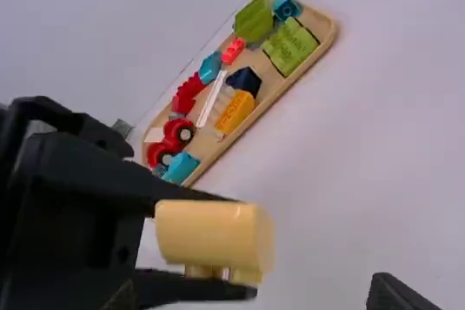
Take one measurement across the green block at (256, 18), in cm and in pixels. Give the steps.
True size: about 6.4 cm
Edge pixels: (238, 36), (270, 7)
Apparent size = sqrt((270 - 238)^2 + (36 - 7)^2) = 43 px
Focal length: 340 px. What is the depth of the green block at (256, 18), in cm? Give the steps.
Depth = focal length * true size / apparent size = 340 * 6.4 / 43 = 50.6 cm
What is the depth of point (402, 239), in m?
0.239
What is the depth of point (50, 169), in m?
0.120
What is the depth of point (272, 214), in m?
0.343
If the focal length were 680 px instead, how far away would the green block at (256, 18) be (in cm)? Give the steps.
Depth = focal length * true size / apparent size = 680 * 6.4 / 43 = 101.2 cm
